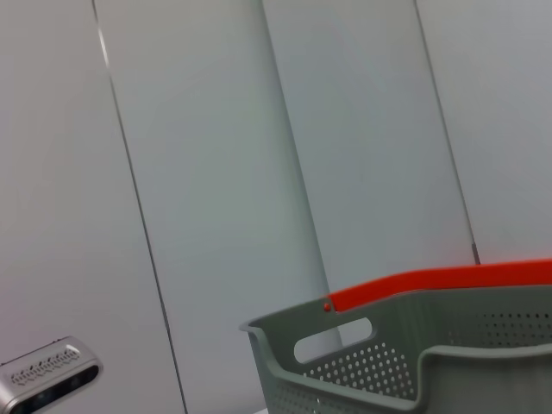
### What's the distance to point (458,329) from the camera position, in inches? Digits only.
23.5

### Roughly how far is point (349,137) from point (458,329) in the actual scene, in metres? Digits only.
0.308

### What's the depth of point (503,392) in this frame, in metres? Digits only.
0.262

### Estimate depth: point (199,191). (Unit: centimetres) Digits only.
89.9

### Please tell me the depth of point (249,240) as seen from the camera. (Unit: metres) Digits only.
0.926

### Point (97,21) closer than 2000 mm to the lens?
yes

